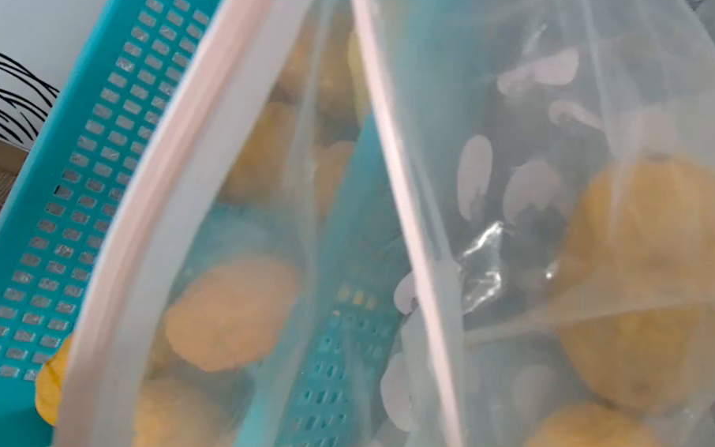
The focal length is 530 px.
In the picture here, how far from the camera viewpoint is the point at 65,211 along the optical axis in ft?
1.265

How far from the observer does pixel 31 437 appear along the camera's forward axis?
367mm

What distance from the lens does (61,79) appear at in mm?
711

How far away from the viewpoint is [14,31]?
2.202 ft

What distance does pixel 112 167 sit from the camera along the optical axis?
15.43 inches

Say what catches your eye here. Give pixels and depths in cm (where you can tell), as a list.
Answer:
- clear pink-rimmed zipper bag (533, 6)
- basket (66, 219): 38.7 cm
